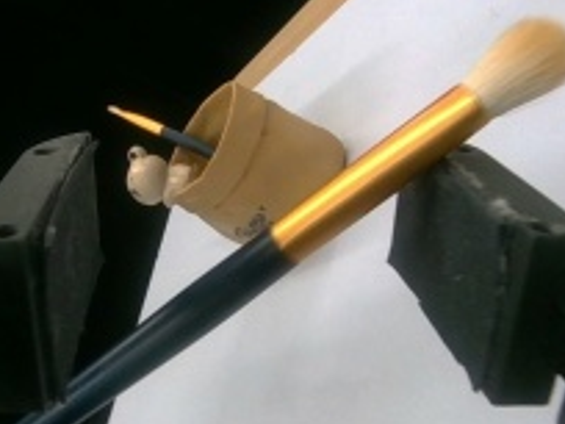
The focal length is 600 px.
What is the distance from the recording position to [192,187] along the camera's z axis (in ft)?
1.001

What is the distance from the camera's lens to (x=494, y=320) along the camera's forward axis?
0.271 feet

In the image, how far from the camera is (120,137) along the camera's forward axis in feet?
4.198

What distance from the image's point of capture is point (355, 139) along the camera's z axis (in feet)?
1.117

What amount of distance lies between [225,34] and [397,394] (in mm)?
1321

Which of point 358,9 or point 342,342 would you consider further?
point 358,9

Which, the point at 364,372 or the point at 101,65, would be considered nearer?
the point at 364,372

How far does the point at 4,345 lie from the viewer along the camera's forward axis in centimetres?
7.5

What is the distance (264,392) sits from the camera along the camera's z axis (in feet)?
1.034

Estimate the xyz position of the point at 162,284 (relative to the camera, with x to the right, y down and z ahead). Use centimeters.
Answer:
(-10.9, 6.4, 52.9)

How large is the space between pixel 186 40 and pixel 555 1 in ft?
4.084

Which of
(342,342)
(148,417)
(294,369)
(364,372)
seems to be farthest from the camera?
(148,417)

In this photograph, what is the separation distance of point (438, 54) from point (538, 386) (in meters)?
0.248

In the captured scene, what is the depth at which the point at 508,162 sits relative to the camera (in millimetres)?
238

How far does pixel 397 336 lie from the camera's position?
0.816 ft

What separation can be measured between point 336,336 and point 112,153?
107.3 cm

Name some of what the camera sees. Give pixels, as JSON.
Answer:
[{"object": "brush", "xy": [270, 242]}]

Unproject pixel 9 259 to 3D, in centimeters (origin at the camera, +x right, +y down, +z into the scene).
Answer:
(-3.4, 0.6, 7.1)
